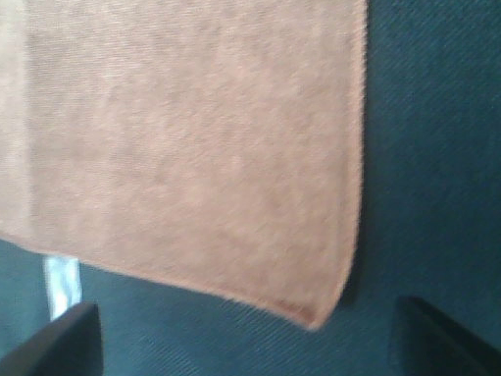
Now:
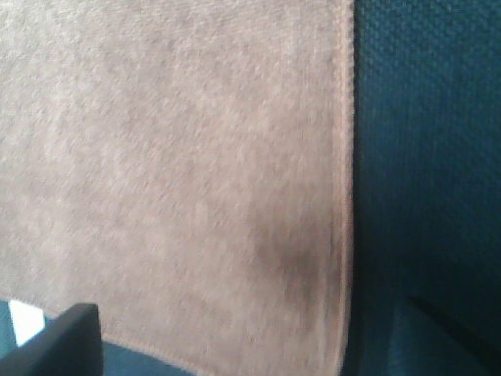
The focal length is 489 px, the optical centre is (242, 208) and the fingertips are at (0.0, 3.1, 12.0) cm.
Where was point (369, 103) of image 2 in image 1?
[378, 71]
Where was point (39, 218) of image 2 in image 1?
[83, 179]
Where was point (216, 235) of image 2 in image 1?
[248, 182]
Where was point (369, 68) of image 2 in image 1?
[378, 46]
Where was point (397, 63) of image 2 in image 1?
[399, 42]
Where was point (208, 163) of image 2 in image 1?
[244, 124]
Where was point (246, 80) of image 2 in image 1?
[280, 57]
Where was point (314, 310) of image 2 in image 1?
[328, 233]
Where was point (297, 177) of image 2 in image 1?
[319, 129]
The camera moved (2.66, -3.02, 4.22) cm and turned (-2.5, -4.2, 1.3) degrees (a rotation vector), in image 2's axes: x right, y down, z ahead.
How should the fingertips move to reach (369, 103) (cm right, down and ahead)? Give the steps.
Match in image 1: (378, 71)
Lens distortion: small
Corrected for the turn = (378, 71) rotated by (2.5, 4.2, -1.3) degrees = (416, 41)
Disparity in y = 41 - 103 = -62 px
Pixels from centre = 41 - 208 = -167 px
Depth = (focal length × move down - pixels from centre × move ahead) / disparity = (489 × (-3.02) - (-167) × 4.22) / (-62) = (-1476.78 - (-704.74)) / (-62) = -772.04 / (-62) = 12.5 cm
Right of the camera = (x - centre x) × depth / focal length = (369 - 242) × 12.5 / 489 = 3.2 cm
Down from the camera = (y - centre y) × depth / focal length = (103 - 208) × 12.5 / 489 = -2.7 cm
From the fingertips = (right, down, depth) - fingertips = (3.2, -2.7, 12.5) - (0.0, 3.1, 12.0) = (3.2, -5.8, 0.5) cm
Between the fingers? no
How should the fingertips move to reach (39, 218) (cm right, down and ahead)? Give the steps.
Match in image 1: (83, 179)
Lens distortion: small
Corrected for the turn = (83, 179) rotated by (2.5, 4.2, -1.3) degrees = (120, 161)
Disparity in x = 120 - 39 = 81 px
Pixels from centre = 120 - 242 = -122 px
Depth = (focal length × move right - pixels from centre × move ahead) / disparity = (489 × 2.66 - (-122) × 4.22) / 81 = (1300.74 - (-514.84)) / 81 = 1815.58 / 81 = 22.4 cm
Right of the camera ≈ -9.2 cm
Down from the camera ≈ 0.4 cm
From the fingertips = (right, down, depth) - fingertips = (-9.2, 0.4, 22.4) - (0.0, 3.1, 12.0) = (-9.2, -2.7, 10.4) cm
Between the fingers? no
